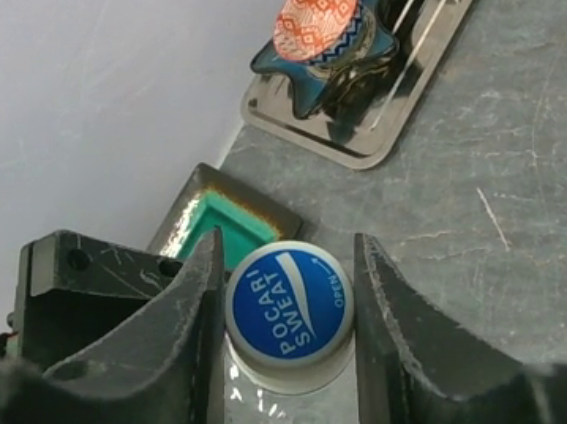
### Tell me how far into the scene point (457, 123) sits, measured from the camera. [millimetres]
593

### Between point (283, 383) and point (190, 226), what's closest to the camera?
point (283, 383)

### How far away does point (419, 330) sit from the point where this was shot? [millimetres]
89

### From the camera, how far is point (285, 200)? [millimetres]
703

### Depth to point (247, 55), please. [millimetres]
852

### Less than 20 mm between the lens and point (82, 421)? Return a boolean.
false

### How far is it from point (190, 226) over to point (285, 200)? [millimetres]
138

